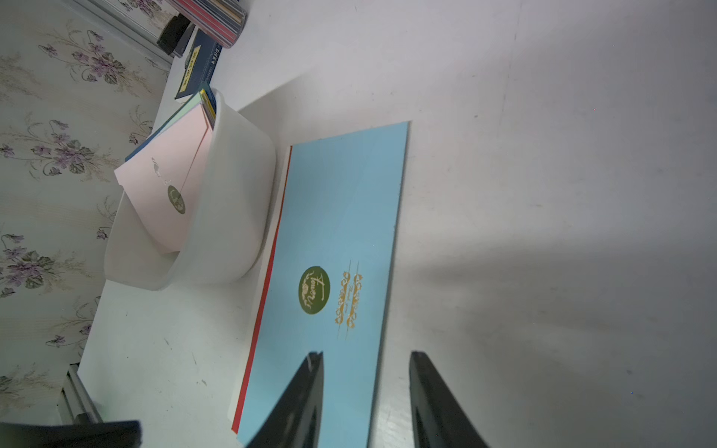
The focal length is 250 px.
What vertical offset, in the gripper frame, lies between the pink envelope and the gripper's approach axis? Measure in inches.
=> up 0.4 inches
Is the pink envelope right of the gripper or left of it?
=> left
